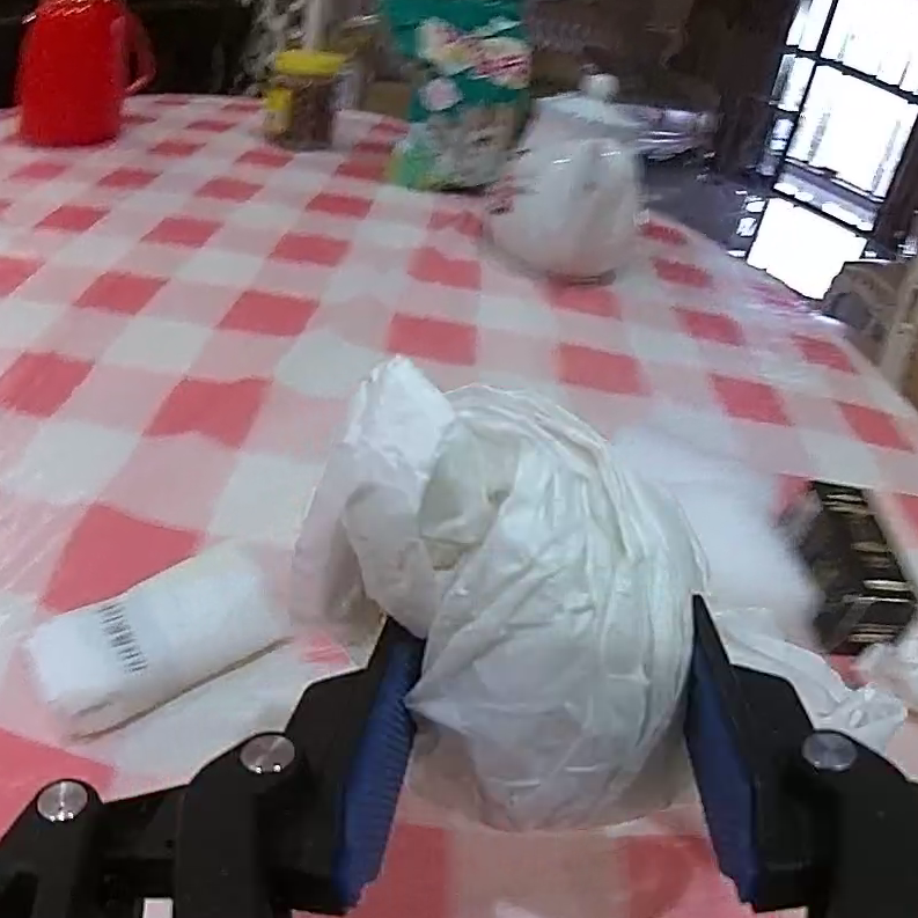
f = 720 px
<question>Could you tell me how far apart the green snack bag near (467, 50) and the black box near (865, 593) really are? In centimeters, please. Leave out the unit.</question>
<answer>61.6</answer>
<question>What distance separates the black box near (865, 593) from the camera? In centimeters, please. Leave out the unit.</question>
<answer>28.9</answer>
<question>What's the grasp width for the white teapot? In centimeters, please. Leave out the unit.</question>
<answer>10.9</answer>
<question>need distance the white plastic bag near (543, 572) to the white teapot near (568, 196)
In centimeters, please. Leave out the unit.</question>
<answer>47.5</answer>
<question>what depth is the white teapot at
In centimeters, please. Leave out the unit.</question>
<answer>51.9</answer>
<question>What's the camera's distance to the white plastic bag near (543, 572)? In centimeters, please. Leave out the unit.</question>
<answer>9.0</answer>
